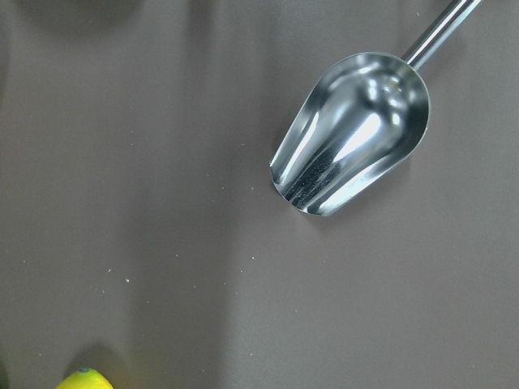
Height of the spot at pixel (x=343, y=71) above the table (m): 0.038
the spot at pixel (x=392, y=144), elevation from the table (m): 0.034
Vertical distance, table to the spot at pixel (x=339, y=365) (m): 0.000
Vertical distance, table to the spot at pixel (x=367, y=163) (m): 0.030
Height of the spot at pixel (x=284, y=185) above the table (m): 0.016
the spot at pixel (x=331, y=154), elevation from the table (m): 0.026
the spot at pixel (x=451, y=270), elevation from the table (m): 0.000
